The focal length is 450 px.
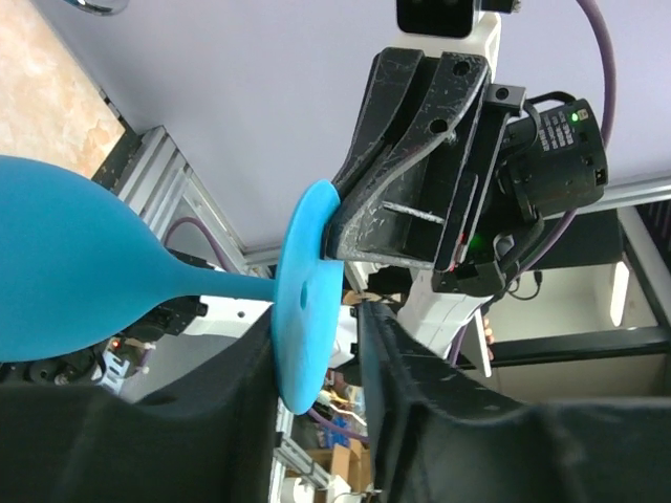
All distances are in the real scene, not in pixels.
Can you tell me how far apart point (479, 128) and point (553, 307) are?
4.298 metres

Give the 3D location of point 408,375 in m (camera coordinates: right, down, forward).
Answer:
(0.014, 0.023, 0.084)

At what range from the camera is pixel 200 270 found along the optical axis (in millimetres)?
155

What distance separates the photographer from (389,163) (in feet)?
0.594

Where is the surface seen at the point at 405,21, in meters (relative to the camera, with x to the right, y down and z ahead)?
(0.036, -0.118, 0.232)

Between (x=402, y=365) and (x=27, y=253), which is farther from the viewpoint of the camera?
(x=27, y=253)

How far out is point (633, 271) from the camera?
12.961 ft

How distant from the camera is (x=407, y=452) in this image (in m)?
0.065

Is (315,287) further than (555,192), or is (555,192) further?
(555,192)

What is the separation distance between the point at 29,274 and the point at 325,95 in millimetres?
543

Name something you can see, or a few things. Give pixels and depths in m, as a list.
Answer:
- bowl [34,267]: 0.141 m

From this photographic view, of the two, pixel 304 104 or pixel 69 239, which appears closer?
pixel 69 239

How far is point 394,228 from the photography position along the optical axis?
0.202 meters

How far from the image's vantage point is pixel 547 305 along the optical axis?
407.5cm

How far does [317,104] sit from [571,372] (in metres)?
4.024

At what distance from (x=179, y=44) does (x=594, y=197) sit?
0.535 m

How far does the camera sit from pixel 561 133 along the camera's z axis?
27.6cm

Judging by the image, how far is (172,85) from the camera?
0.637m
